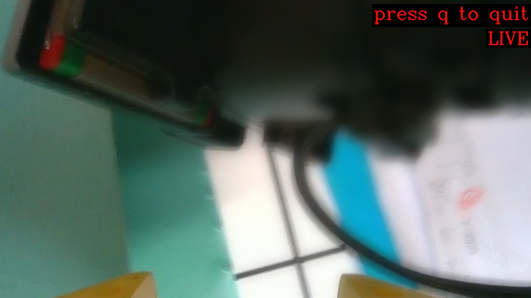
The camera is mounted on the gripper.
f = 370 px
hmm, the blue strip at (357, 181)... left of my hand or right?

Right

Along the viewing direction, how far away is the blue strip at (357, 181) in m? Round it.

0.24 m

